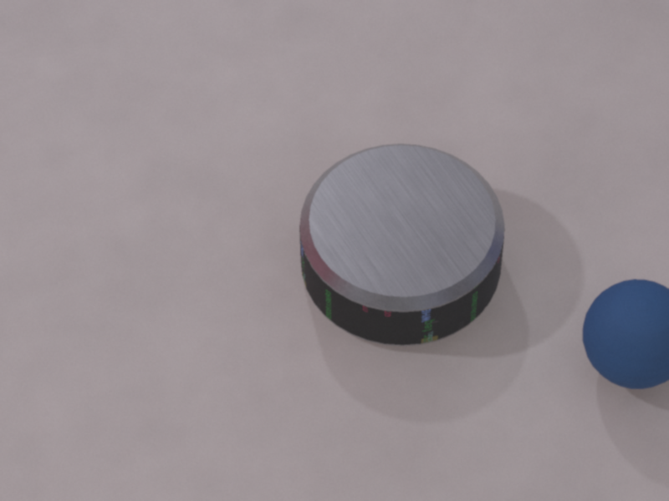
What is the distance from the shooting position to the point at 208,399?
2.959 ft

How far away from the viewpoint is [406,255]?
0.899 m

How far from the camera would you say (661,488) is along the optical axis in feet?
2.877

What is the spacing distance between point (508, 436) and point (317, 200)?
12.6 cm

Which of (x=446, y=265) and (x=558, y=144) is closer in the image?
(x=446, y=265)

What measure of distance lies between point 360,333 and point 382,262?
0.033 meters

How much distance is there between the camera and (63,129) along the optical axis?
3.222 feet

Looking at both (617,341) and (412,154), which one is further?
(412,154)

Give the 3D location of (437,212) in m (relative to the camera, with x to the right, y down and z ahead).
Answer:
(0.043, -0.016, 0.912)

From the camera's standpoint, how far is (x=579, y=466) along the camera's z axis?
2.896ft

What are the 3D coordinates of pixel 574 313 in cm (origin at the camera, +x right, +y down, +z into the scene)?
(10.1, 2.6, 92.4)

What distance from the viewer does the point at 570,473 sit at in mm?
881

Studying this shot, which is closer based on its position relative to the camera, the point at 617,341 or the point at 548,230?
the point at 617,341

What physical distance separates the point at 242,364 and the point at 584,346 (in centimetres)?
14.1

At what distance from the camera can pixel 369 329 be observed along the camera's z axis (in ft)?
2.968

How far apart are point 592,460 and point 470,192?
0.123 metres

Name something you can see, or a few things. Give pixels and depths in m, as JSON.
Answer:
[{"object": "can", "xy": [401, 244], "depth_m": 0.903}]

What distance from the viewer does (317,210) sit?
0.913 m
